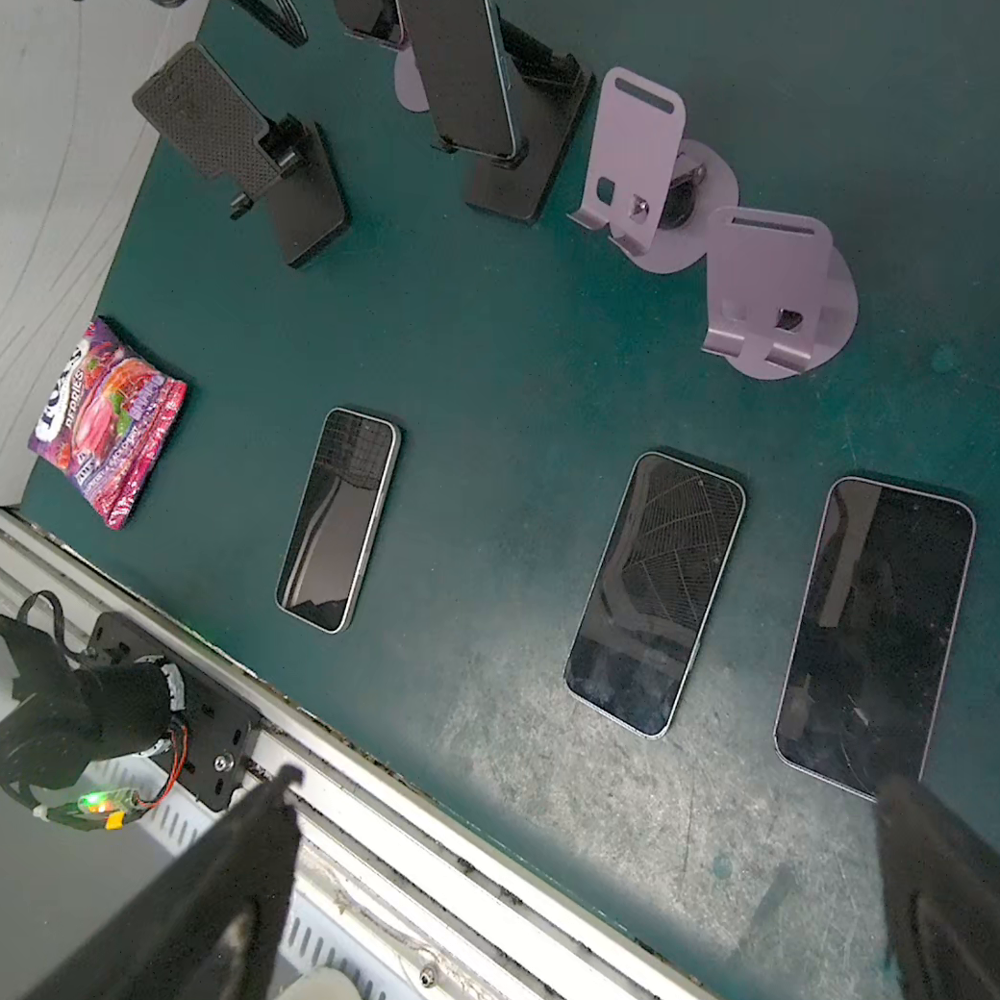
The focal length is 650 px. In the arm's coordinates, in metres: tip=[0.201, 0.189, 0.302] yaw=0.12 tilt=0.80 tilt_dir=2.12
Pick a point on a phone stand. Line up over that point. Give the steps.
Phone stand: at (659, 182)
Spot straight below the gripper: (784, 675)
Gap right in the picture ~ -0.042 m
Gap up in the picture ~ 0.248 m
Picture right, in the arm's axes = (cos(yaw), sin(yaw)) = (cos(0.12), sin(0.12)) = (0.993, 0.120)
Picture up, in the arm's axes = (-sin(yaw), cos(yaw)) = (-0.120, 0.993)
Move = gap right * picture right + gap up * picture up = -0.042 * (0.993, 0.120) + 0.248 * (-0.120, 0.993) = (-0.071, 0.241) m
New position = tip + move = (0.201, 0.189) + (-0.071, 0.241) = (0.130, 0.430) m
Length of the move = sqrt((-0.071)**2 + 0.241**2) = 0.251 m
Lined up to begin with (within 0.02 m)? 0.251 >= 0.02, so no
